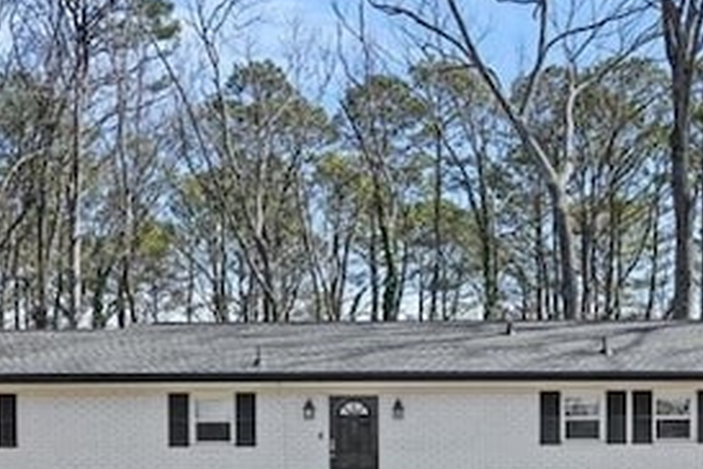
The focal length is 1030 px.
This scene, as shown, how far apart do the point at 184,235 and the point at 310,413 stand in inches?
874

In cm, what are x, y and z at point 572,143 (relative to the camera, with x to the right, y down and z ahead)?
(620, -251, 2889)

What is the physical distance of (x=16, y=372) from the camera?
1539 cm

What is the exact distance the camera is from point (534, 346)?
53.3 ft

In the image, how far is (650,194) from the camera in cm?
3264

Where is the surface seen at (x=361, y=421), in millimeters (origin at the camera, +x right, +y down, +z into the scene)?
(158, 2804, 15187)

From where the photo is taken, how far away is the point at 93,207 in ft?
115

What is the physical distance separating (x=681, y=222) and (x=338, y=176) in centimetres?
1408

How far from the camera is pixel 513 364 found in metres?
15.2

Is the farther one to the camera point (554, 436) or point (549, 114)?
point (549, 114)

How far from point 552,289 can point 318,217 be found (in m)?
8.27

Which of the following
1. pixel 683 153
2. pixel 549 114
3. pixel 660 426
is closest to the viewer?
pixel 660 426

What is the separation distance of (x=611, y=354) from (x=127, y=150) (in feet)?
69.3

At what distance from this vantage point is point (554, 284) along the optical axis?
3317cm

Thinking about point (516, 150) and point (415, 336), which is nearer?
point (415, 336)

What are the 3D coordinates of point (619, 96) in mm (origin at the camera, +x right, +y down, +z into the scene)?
(8019, -4069, 31010)

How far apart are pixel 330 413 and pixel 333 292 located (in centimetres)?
2050

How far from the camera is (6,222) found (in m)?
33.7

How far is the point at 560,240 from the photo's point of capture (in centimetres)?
2448

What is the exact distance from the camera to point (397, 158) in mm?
33521

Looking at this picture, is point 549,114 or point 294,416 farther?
point 549,114

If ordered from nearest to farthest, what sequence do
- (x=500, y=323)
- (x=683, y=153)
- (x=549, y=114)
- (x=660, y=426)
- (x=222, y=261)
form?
1. (x=660, y=426)
2. (x=500, y=323)
3. (x=683, y=153)
4. (x=549, y=114)
5. (x=222, y=261)

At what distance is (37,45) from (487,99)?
13.2 metres
